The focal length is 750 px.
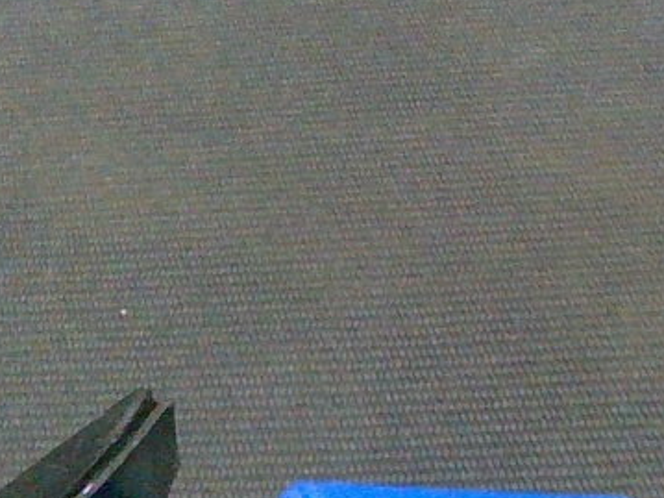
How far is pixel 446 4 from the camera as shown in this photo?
205 millimetres

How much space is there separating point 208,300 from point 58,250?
0.041 meters

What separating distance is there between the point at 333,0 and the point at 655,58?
0.295ft

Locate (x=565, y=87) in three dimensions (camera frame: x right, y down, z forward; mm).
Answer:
(60, -42, 187)

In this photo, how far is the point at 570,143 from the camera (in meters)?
0.180

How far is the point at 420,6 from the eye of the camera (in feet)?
0.676

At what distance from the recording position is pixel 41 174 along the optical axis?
0.655 ft

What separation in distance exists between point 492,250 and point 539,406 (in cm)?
3.7

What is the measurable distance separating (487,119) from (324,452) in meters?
0.091

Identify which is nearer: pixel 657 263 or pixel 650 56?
pixel 657 263

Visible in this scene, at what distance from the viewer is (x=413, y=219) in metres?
0.177

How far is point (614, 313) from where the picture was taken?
0.159 m

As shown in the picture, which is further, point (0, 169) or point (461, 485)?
point (0, 169)

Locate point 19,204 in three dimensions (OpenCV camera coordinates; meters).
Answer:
(-0.077, -0.011, 0.197)

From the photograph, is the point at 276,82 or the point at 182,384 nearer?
the point at 182,384

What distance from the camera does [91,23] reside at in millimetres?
221

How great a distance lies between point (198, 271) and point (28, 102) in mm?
74

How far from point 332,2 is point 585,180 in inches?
3.50

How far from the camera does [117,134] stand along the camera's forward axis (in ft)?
0.661

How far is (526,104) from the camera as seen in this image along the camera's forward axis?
18.7 cm

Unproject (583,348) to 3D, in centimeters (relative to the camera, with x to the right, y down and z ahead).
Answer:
(5.4, 2.2, 15.7)
